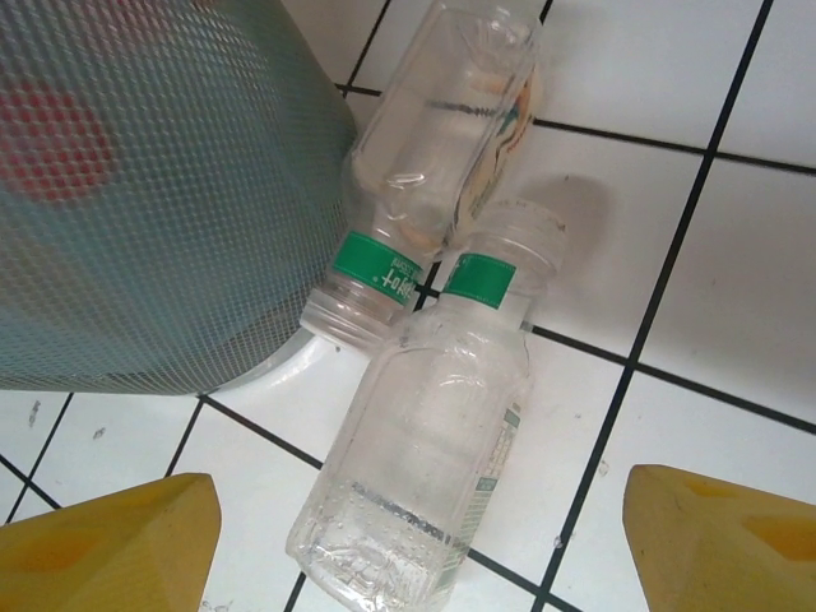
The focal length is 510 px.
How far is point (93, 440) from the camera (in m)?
0.30
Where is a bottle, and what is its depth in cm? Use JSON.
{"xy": [384, 529], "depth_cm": 17.1}
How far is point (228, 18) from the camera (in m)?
0.16
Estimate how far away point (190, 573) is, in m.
0.08
